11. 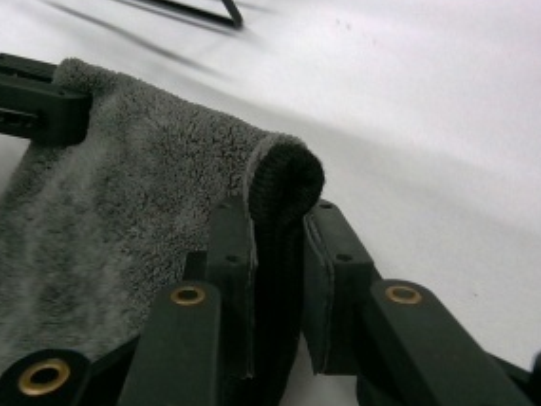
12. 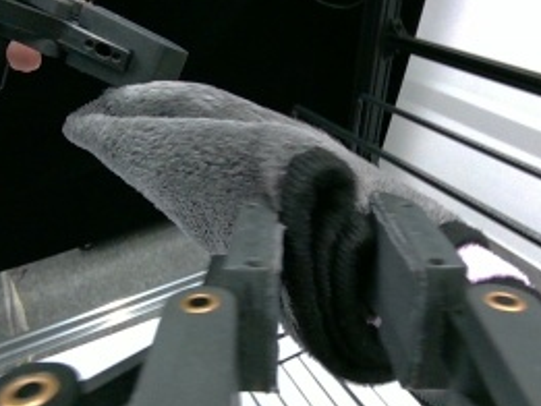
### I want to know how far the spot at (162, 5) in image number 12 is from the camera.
Maybe 112.2 cm.

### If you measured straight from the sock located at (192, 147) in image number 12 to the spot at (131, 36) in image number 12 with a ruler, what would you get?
Just about 6.7 cm.

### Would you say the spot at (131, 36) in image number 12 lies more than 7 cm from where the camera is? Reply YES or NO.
YES

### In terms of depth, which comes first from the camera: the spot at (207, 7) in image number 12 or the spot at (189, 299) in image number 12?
The spot at (189, 299) in image number 12.

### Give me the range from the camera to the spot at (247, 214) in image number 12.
Maybe 10.1 cm.

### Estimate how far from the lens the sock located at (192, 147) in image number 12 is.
Estimated at 12.9 cm.

